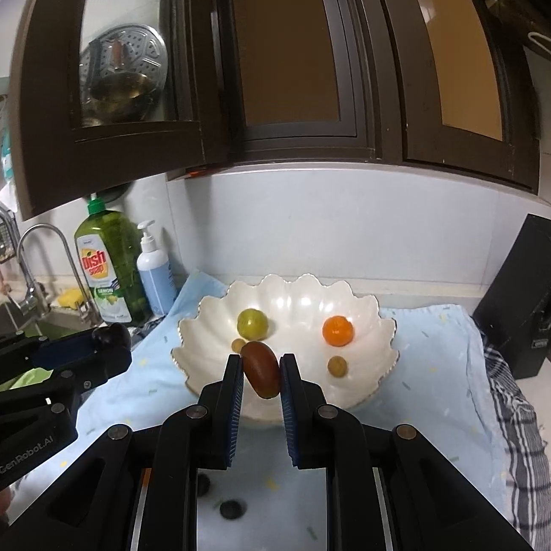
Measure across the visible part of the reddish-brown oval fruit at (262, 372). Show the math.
True size ≈ 2.9 cm
Opposite edges: (249, 342), (274, 397)
Size in the image = √((274 − 249)² + (397 − 342)²) = 60 px
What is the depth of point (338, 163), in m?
0.38
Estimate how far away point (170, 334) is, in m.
0.43
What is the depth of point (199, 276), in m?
0.47
